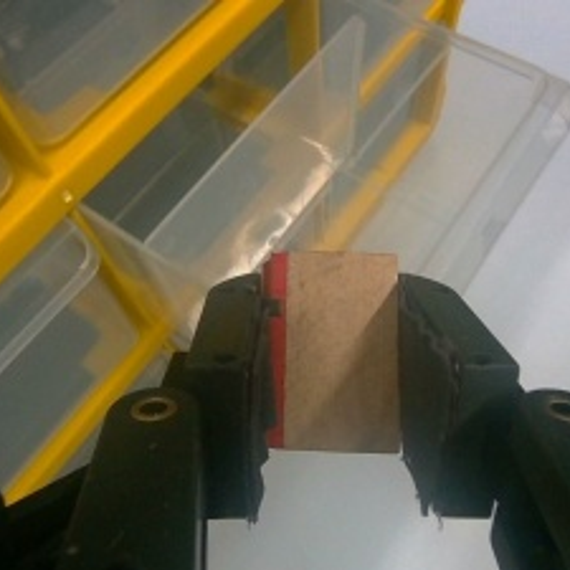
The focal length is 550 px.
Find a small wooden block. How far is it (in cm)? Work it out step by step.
Pixel: (340, 302)
Opposite edges: (287, 353), (396, 353)
Size in pixels = 396 - 287 = 109 px
True size ≈ 1.9 cm
Depth = focal length × true size / size in pixels = 550 × 1.9 / 109 = 9.6 cm
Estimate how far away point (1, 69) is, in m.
0.12
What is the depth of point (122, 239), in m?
0.15
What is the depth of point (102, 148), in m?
0.15
